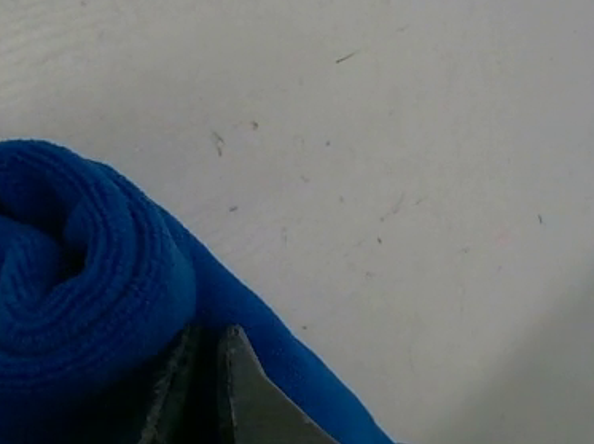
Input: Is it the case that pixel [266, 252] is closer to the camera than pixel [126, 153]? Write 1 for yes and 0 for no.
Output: 0
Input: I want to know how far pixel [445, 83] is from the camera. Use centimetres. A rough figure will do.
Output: 26 cm
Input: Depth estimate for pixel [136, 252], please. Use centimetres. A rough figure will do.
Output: 12 cm
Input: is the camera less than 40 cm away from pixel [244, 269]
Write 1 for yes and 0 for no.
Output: 1
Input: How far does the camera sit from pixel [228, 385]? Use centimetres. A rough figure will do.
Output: 10 cm
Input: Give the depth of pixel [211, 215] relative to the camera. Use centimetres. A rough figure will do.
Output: 18 cm
